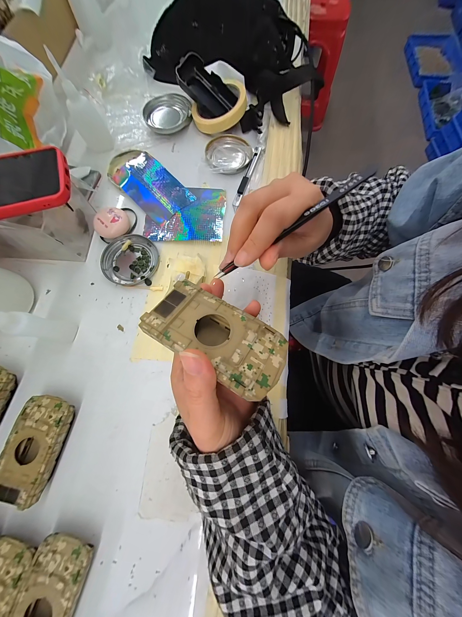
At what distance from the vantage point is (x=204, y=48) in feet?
1.311

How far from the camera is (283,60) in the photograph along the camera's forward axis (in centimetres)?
36.4

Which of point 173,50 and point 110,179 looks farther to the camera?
point 173,50

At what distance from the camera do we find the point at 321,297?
0.462 meters

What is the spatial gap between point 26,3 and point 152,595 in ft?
2.749

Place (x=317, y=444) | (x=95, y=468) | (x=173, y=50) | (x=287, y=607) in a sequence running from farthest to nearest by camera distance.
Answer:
1. (x=173, y=50)
2. (x=317, y=444)
3. (x=95, y=468)
4. (x=287, y=607)

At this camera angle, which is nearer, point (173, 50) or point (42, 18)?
point (42, 18)

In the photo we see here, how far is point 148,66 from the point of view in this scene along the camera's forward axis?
1.242 ft

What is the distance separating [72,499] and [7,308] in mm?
240

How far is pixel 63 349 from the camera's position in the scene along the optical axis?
10.02 inches

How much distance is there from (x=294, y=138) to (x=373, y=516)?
0.516 m

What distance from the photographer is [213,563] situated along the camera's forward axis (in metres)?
0.155

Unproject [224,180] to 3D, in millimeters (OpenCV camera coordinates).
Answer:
(-12, -215, 326)

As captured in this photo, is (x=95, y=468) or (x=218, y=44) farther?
(x=218, y=44)

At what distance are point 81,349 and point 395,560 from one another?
0.355 metres

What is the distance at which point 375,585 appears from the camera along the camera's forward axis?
0.138 m

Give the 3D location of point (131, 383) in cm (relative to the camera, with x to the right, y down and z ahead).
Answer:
(-12.5, 9.4, 24.4)

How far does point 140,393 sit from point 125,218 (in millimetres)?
246

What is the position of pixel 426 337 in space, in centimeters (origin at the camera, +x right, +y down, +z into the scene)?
(14.8, 2.2, 14.7)

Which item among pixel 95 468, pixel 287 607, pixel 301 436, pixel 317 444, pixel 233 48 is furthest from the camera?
pixel 233 48

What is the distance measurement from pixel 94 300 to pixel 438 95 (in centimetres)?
274.4

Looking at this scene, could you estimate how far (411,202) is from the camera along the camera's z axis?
9.13 inches

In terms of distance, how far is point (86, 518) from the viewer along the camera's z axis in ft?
0.677
